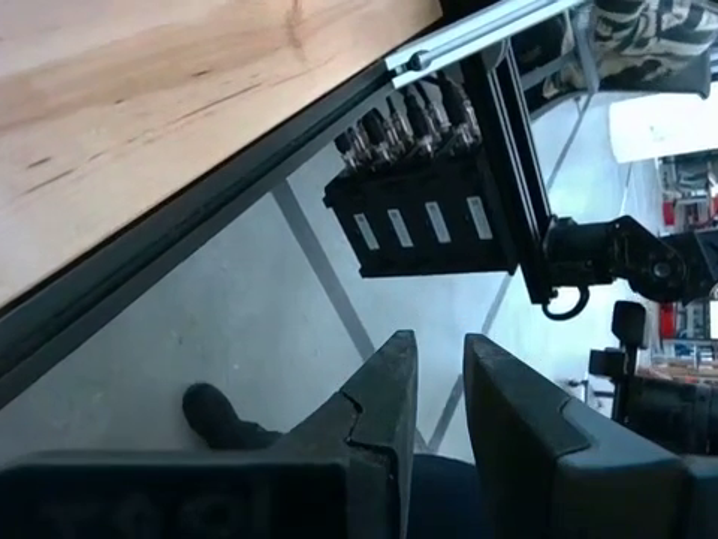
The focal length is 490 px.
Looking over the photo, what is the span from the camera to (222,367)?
120.7cm

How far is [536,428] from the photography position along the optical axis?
0.063m

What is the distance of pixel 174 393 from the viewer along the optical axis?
110.9 centimetres

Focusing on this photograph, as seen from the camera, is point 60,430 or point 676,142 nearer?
point 60,430

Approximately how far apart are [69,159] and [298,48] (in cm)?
12.7

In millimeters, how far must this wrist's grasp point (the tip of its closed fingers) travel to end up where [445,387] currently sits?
2041

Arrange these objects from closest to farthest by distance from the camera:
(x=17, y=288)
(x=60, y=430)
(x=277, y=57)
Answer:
1. (x=17, y=288)
2. (x=277, y=57)
3. (x=60, y=430)

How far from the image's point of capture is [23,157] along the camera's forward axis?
0.487 feet

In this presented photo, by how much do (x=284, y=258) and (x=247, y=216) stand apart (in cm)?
16.4

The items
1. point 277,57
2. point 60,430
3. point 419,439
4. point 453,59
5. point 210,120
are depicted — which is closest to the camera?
point 210,120

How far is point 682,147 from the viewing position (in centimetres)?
473.1

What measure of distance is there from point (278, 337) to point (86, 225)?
3.981ft

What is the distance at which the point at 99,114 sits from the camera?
166 millimetres

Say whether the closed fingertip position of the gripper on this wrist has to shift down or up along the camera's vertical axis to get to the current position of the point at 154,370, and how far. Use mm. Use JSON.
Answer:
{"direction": "down", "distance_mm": 198}

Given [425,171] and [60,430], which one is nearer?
[425,171]

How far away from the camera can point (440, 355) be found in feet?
6.714

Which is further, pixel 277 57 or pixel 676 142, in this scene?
pixel 676 142

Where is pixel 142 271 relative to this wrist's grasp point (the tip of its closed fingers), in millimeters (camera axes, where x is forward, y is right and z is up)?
(66, -94, 19)

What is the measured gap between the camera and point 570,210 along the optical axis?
11.966ft

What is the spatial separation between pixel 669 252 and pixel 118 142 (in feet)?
1.349

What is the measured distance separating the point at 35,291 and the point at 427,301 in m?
1.865

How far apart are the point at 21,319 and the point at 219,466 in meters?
0.139

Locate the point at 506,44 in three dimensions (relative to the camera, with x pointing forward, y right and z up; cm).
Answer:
(37.8, 11.8, 18.0)

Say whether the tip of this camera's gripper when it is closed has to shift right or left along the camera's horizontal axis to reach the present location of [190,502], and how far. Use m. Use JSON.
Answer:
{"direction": "left", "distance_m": 0.032}

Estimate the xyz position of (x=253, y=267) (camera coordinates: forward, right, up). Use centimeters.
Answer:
(129.2, -27.1, 0.6)

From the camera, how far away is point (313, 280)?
4.804 ft

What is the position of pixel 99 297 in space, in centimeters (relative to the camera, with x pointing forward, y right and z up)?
(16.2, -8.3, -0.9)
